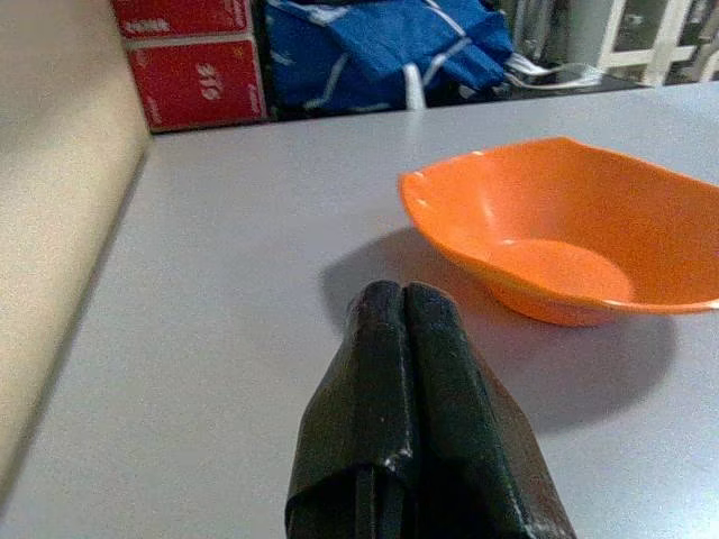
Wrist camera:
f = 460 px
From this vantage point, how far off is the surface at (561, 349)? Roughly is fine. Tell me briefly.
Looks like 240 millimetres.

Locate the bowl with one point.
(573, 230)

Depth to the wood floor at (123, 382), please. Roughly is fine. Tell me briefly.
The camera can't see the wood floor from here.

